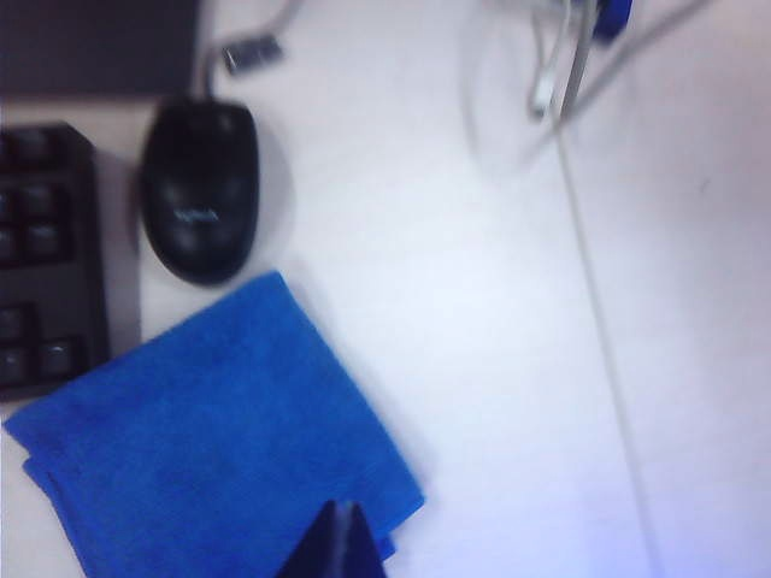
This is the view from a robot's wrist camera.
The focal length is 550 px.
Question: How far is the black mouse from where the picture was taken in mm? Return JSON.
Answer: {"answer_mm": 284}

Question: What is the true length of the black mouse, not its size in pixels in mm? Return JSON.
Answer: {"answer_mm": 106}

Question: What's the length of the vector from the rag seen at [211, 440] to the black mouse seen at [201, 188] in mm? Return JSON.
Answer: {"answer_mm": 128}

